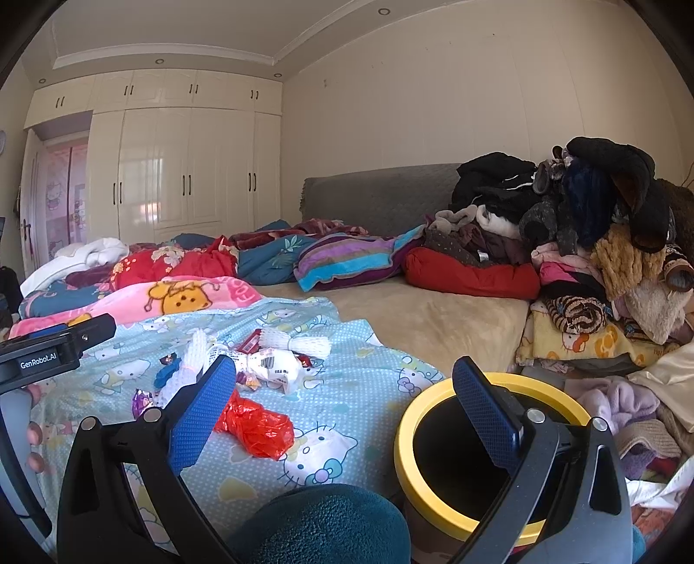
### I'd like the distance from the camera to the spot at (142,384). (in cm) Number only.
34.1

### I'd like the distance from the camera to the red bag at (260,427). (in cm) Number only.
25.0

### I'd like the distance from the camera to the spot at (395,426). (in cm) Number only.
31.2

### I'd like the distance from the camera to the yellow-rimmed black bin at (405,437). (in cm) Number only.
24.6

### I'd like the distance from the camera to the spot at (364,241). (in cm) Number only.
107.3

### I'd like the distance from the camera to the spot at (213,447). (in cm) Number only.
24.4

